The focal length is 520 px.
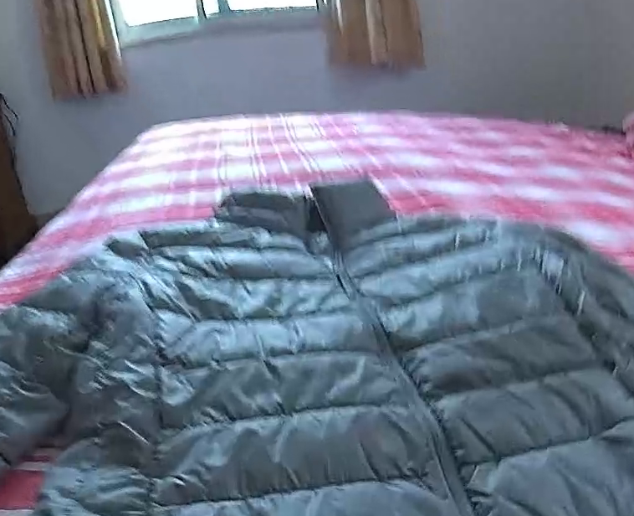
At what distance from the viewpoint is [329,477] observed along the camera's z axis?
0.252 m

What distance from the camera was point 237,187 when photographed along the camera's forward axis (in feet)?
2.634

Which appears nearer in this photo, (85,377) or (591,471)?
(591,471)

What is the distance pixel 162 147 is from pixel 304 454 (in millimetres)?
1020

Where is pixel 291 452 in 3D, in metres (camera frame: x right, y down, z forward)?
(-0.012, 0.104, 0.265)

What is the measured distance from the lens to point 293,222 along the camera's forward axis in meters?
0.564

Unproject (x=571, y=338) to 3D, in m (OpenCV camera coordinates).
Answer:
(0.197, 0.047, 0.360)

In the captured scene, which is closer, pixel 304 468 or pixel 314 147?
pixel 304 468

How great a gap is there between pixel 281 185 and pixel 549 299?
49.3cm

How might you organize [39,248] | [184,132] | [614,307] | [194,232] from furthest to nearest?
[184,132]
[39,248]
[194,232]
[614,307]

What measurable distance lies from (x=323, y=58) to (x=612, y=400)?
2086 millimetres

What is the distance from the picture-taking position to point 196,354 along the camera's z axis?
0.338m

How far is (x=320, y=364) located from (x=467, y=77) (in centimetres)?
217.5

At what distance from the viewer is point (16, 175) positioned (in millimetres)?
2120

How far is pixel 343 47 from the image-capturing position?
2085mm

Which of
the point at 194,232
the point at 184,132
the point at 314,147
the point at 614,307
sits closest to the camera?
the point at 614,307

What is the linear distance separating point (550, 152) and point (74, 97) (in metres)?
1.920

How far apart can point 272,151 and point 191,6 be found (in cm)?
146.5

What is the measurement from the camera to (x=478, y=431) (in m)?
0.287

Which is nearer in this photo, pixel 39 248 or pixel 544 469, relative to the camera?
pixel 544 469

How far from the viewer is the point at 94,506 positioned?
0.224m

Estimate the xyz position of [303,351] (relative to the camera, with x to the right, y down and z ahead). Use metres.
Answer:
(-0.009, 0.063, 0.347)

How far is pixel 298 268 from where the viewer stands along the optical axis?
476 mm
